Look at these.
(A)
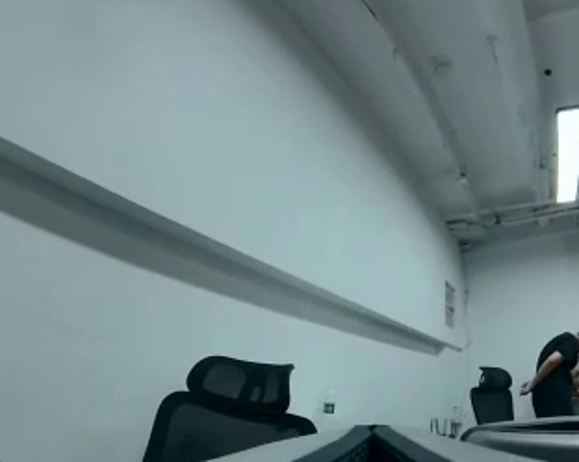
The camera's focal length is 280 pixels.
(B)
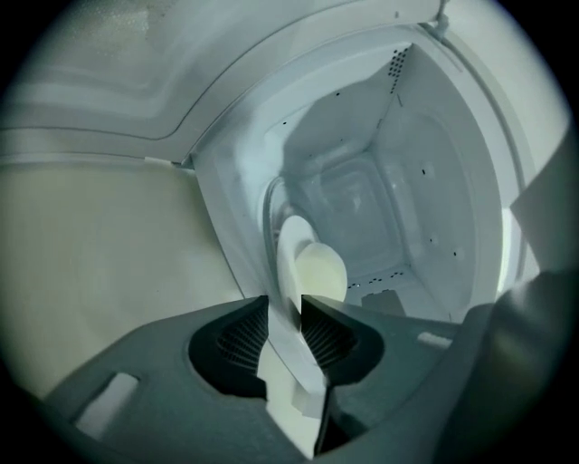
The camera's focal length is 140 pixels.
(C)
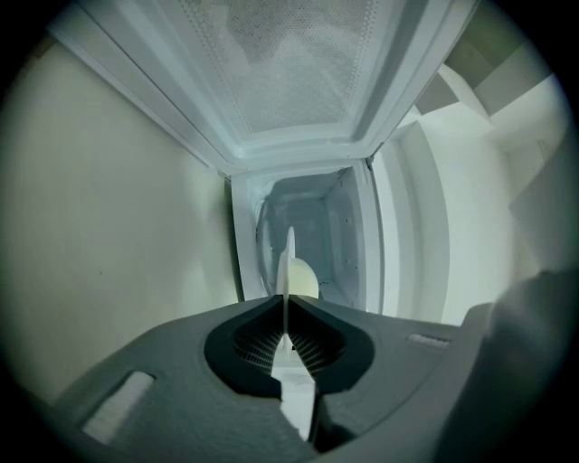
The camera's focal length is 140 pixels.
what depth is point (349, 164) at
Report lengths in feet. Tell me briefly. 0.7 ft from the camera.
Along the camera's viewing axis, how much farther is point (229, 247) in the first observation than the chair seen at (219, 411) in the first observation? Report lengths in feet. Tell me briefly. About 1.4 ft.
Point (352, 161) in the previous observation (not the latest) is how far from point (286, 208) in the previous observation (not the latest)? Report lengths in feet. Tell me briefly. roughly 0.7 ft
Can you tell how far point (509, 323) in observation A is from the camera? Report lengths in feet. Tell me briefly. Approximately 9.8 ft.
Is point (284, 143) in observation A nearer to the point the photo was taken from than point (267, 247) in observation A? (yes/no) No
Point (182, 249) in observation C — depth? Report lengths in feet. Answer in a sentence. That's 0.4 ft.
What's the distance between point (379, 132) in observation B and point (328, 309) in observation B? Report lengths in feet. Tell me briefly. Somewhere around 0.9 ft.
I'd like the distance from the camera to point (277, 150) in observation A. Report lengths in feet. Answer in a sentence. Point (277, 150) in observation A sits about 4.9 ft away.
